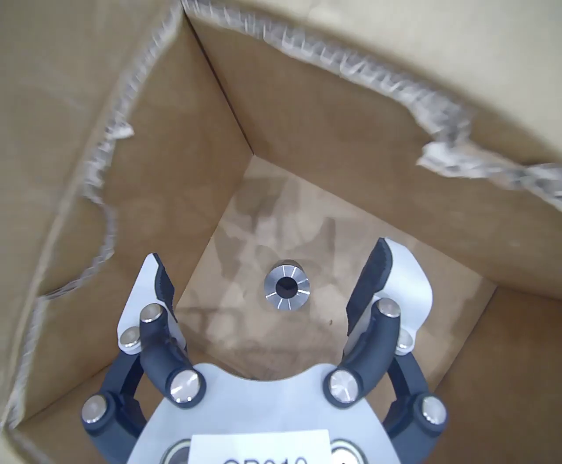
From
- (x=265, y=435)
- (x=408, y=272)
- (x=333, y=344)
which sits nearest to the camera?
(x=265, y=435)

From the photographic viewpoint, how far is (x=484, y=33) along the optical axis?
0.062 meters

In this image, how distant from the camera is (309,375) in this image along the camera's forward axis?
6.8 centimetres

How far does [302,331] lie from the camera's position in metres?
0.231

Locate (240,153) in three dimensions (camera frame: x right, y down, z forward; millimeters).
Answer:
(-35, -80, 218)

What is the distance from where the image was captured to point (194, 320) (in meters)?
0.247

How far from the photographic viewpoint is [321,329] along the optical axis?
22.9cm

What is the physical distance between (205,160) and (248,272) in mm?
127

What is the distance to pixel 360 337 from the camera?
7.3 cm

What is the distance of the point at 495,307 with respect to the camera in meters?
0.198

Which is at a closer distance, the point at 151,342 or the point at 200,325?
the point at 151,342

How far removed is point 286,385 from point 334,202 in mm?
192

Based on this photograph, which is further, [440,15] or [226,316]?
[226,316]

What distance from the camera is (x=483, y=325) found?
0.666ft

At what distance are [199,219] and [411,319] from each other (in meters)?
0.183

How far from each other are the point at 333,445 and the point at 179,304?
230 mm

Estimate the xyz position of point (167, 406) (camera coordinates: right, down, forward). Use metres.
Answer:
(-0.034, 0.056, 0.067)
